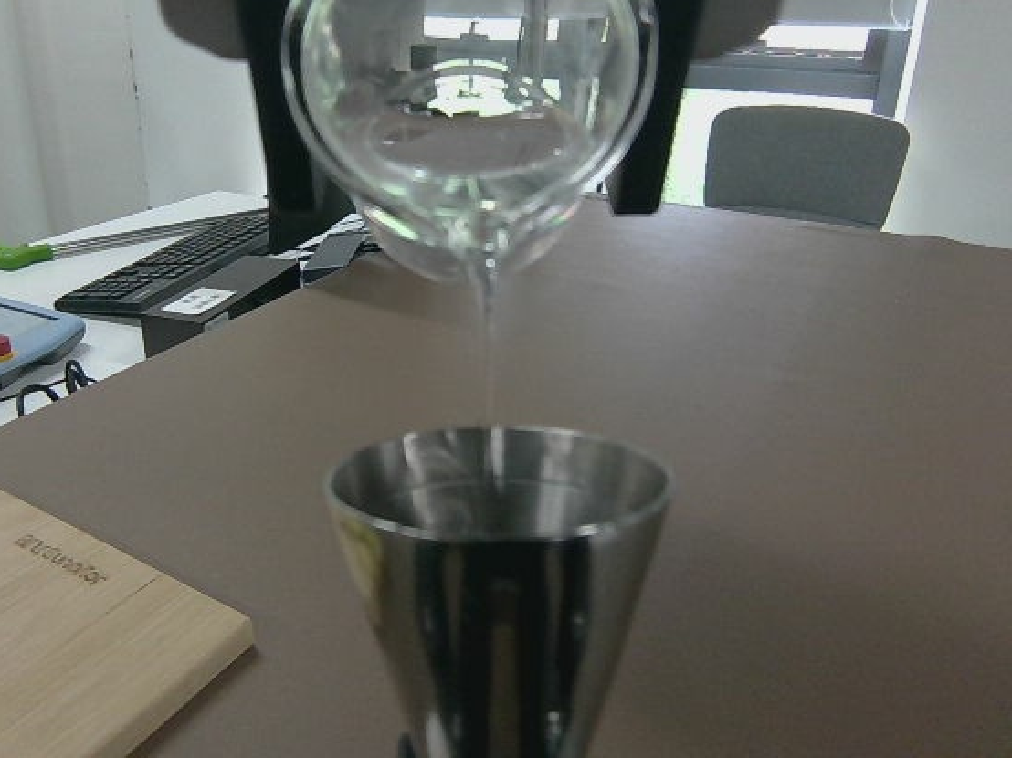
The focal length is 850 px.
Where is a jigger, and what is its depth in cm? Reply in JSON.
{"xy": [497, 543], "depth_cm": 9.9}
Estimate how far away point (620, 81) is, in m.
0.114
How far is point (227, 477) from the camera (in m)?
0.568
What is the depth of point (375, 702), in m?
0.395
